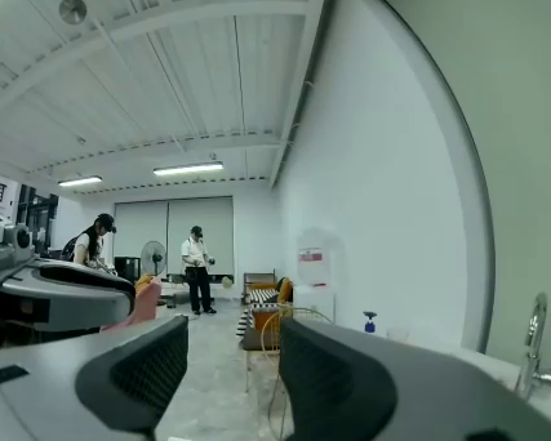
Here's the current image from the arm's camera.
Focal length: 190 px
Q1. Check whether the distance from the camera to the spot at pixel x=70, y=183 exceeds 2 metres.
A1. Yep.

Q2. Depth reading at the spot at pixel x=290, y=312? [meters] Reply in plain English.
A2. The depth is 1.59 metres.

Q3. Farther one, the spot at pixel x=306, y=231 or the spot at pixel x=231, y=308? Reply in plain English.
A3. The spot at pixel x=231, y=308 is deeper.

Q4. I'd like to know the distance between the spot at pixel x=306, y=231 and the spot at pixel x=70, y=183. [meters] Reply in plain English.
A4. They're about 4.20 metres apart.

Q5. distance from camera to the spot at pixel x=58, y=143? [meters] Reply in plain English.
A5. Around 1.81 metres.

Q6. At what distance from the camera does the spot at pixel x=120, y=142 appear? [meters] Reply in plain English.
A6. 2.32 metres, roughly.

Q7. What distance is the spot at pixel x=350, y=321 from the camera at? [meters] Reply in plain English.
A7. The camera is 1.24 metres from the spot at pixel x=350, y=321.

